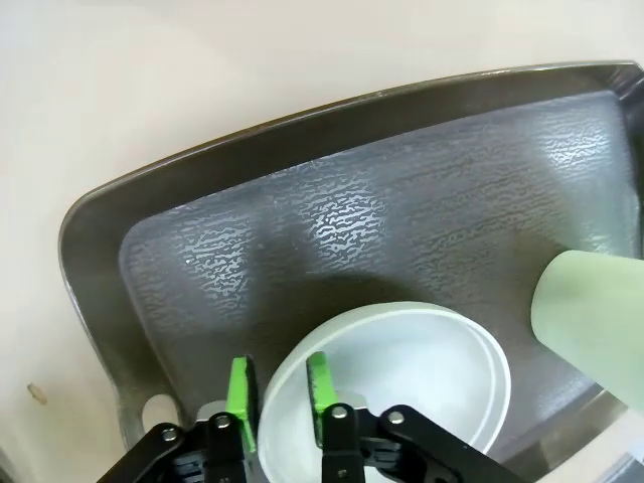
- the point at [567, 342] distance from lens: 0.169 m
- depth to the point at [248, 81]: 0.162 m
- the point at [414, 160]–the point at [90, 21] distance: 0.190 m
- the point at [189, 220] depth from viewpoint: 0.165 m
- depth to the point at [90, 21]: 0.142 m
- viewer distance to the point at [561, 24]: 0.179 m
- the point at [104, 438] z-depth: 0.181 m
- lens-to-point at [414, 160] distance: 0.176 m
